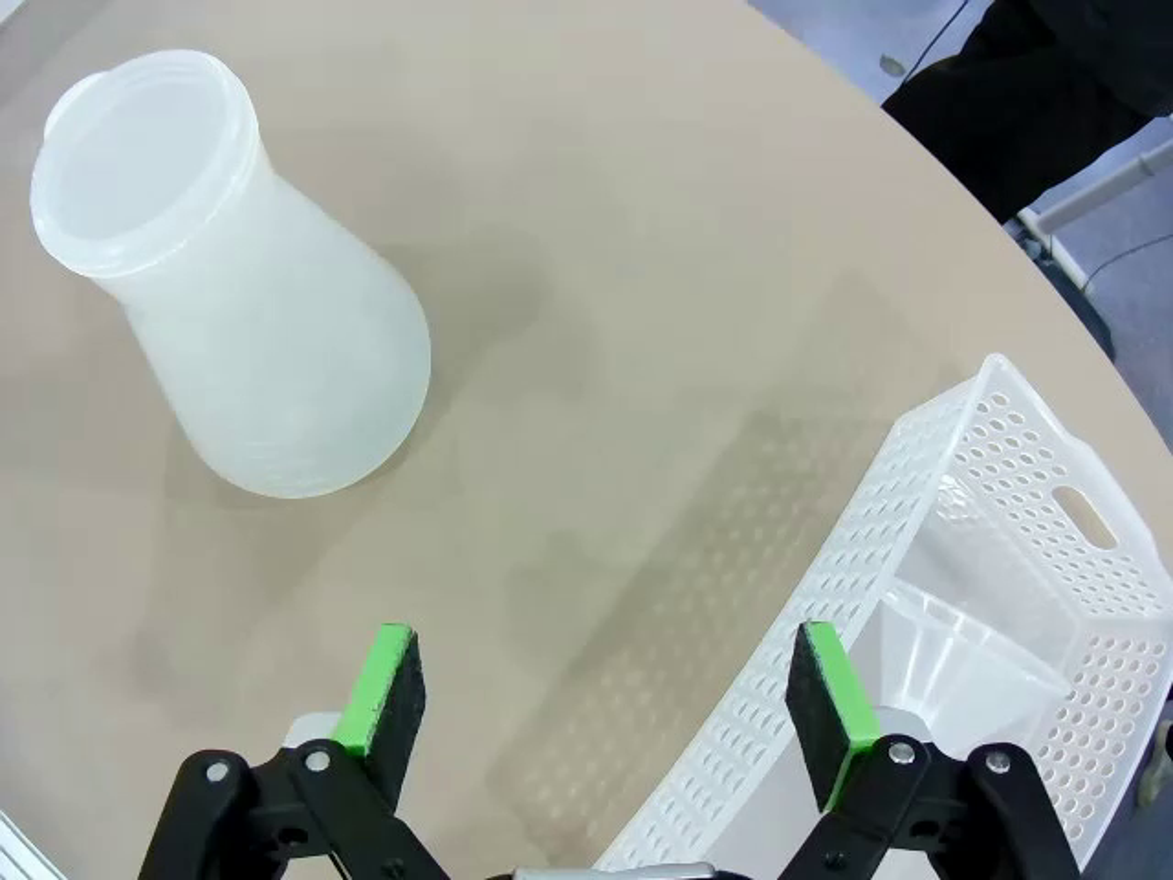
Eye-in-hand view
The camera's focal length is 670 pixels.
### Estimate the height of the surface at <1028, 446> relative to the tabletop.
5.3 centimetres.

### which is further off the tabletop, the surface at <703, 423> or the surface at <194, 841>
The surface at <194, 841>.

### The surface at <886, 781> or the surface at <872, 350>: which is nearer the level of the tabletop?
The surface at <872, 350>.

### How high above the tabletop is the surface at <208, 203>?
16.4 centimetres.

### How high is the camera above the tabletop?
26.5 centimetres.

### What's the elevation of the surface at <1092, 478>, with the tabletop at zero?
6.8 centimetres.

